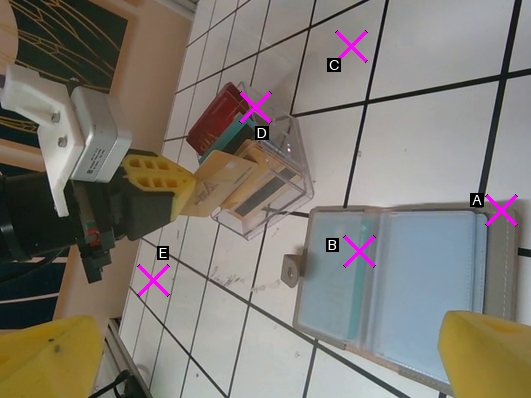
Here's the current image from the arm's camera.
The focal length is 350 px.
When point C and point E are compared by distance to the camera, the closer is point C.
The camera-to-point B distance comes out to 24.9 centimetres.
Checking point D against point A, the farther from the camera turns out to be point D.
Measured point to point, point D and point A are 21.5 centimetres apart.
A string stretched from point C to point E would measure 46.7 centimetres.
